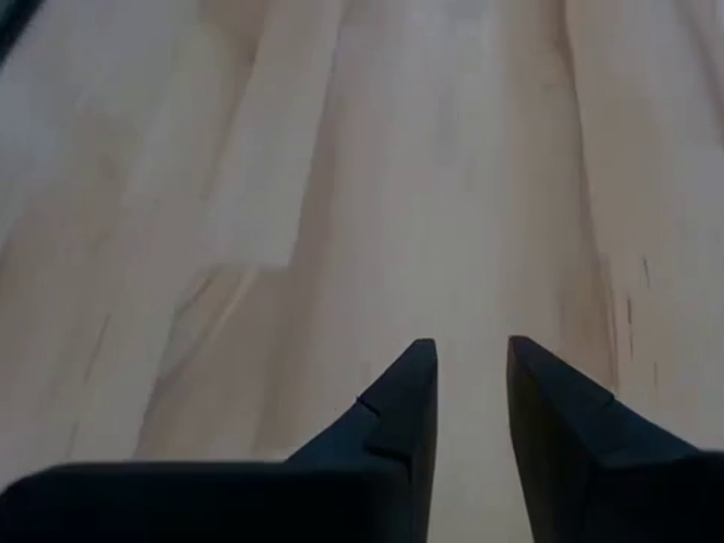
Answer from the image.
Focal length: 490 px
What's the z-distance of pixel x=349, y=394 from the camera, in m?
0.198 metres
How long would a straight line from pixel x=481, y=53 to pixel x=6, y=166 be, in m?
0.268 metres
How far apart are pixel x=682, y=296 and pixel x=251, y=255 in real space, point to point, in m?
0.194 metres
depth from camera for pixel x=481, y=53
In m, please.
0.284 metres
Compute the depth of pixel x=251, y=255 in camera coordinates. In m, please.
0.236 metres
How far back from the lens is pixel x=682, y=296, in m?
0.199 metres
